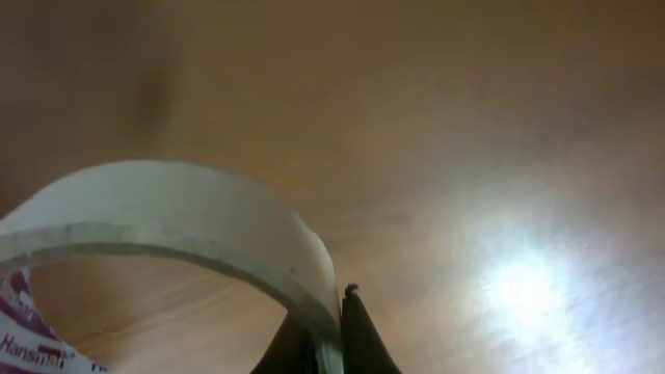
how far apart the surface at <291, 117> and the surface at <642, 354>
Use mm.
roughly 349 mm
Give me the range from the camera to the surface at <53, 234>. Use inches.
Around 2.3 in.
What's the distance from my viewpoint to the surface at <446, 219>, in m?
I'd estimate 0.265 m.
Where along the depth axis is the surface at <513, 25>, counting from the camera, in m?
Depth: 0.240 m.
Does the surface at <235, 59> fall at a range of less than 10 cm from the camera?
No
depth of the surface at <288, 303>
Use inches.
Roughly 2.8 in.
